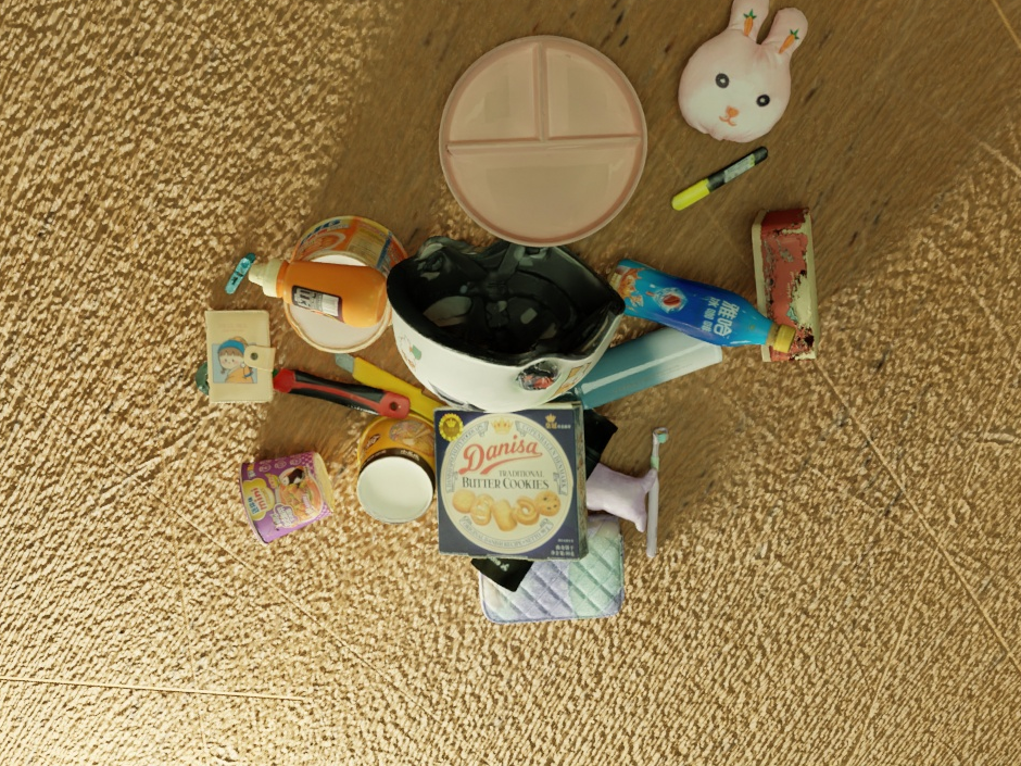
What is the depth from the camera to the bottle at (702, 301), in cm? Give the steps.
Opposite edges: (610, 280), (794, 341)
True span across the line of sight ≈ 22.3 cm
Span in the image = √((794 - 610)² + (341 - 280)²) = 194 px
Focal length ≈ 1000 px
Depth = focal length × true span / span in the image = 1000 × 22.3 / 194 = 114.9 cm
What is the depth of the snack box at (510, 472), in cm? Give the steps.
Opposite edges: (532, 408), (532, 561)
True span across the line of sight ≈ 18.0 cm
Span in the image = 561 - 408 = 153 px
Depth = focal length × true span / span in the image = 1000 × 18.0 / 153 = 117.6 cm
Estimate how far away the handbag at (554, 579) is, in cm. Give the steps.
Opposite edges: (478, 575), (625, 574)
True span across the line of sight ≈ 19.3 cm
Span in the image = √((625 - 478)² + (575 - 574)²) = 147 px
Depth = focal length × true span / span in the image = 1000 × 19.3 / 147 = 131.3 cm
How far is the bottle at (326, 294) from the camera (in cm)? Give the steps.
Opposite edges: (248, 279), (386, 289)
True span across the line of sight ≈ 14.9 cm
Span in the image = √((386 - 248)² + (289 - 279)²) = 138 px
Depth = focal length × true span / span in the image = 1000 × 14.9 / 138 = 108.0 cm
